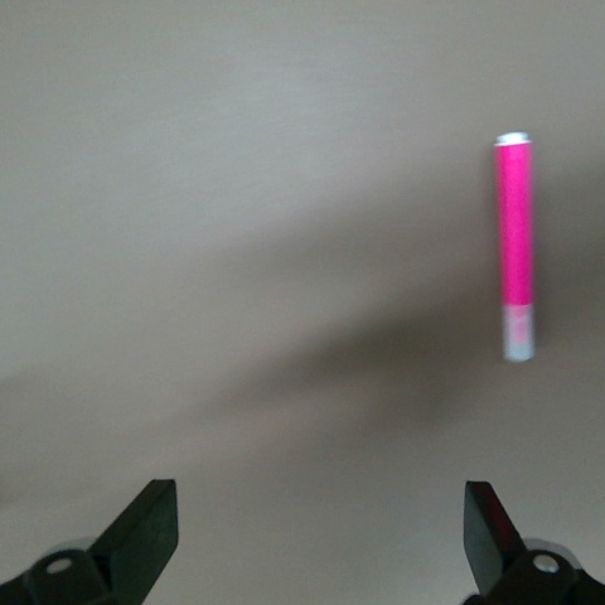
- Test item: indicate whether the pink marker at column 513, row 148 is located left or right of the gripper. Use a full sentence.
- Relative to the gripper, the pink marker at column 513, row 148 is on the right.
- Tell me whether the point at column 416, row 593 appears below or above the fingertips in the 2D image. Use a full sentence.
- The point at column 416, row 593 appears below the fingertips in the 2D image.
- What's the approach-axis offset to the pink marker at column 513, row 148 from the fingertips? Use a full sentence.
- Looking down the gripper's axis, the fingertips are behind the pink marker at column 513, row 148 by 108 millimetres.
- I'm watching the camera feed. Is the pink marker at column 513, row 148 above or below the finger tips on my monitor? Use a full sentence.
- In the picture, the pink marker at column 513, row 148 is above the finger tips.
